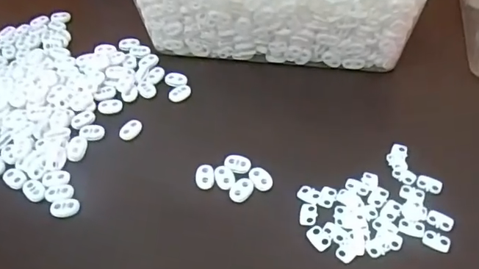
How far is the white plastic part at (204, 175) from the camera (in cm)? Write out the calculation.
Opposite edges: (204, 164), (204, 189)
Real span ~ 2.1 cm
Apparent span = 189 - 164 = 25 px
Focal length ~ 460 px
Distance = focal length * real span / apparent span = 460 * 2.1 / 25 = 38.6 cm
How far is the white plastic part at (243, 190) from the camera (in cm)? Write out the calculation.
Opposite edges: (251, 180), (231, 200)
Real span ~ 2.2 cm
Apparent span = sqrt((251 - 231)**2 + (200 - 180)**2) = 28 px
Distance = focal length * real span / apparent span = 460 * 2.2 / 28 = 36.1 cm
